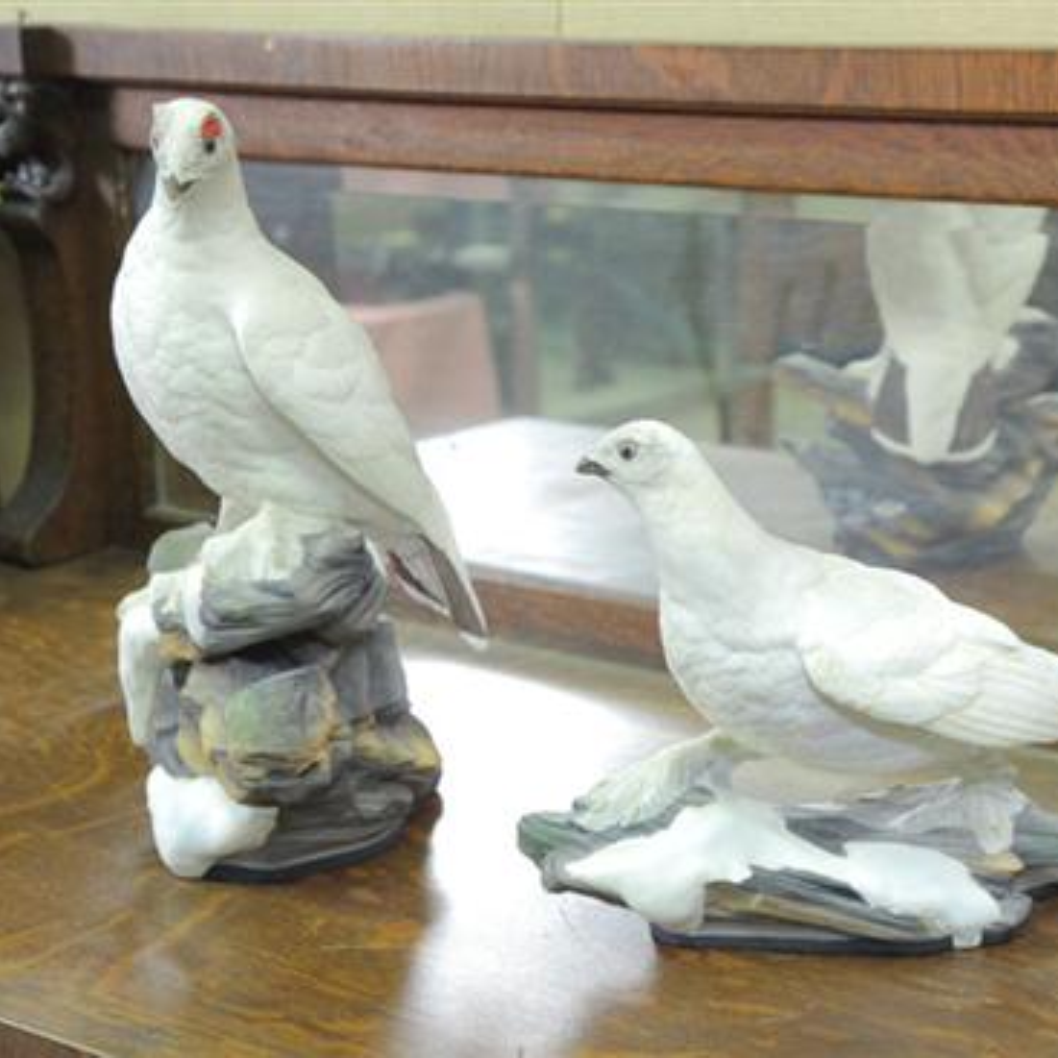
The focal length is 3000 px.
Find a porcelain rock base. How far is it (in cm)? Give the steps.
Pixel: (269, 701)
Edge pixels: (237, 529), (304, 872)
Apparent span = sqrt((304 - 237)**2 + (872 - 529)**2) = 349 px
True span ~ 14.8 cm
Distance from the camera = focal length * true span / apparent span = 3000 * 14.8 / 349 = 127.2 cm
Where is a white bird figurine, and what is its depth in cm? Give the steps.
Pixel: (269, 370)
Edge pixels: (154, 116), (477, 635)
Apparent span = sqrt((477 - 154)**2 + (635 - 116)**2) = 611 px
True span ~ 25.2 cm
Distance from the camera = focal length * true span / apparent span = 3000 * 25.2 / 611 = 123.7 cm
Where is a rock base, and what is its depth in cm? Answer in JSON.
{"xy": [831, 872], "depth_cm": 120.6}
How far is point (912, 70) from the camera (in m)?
1.396
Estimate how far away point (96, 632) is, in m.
1.609
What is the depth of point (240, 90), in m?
1.602
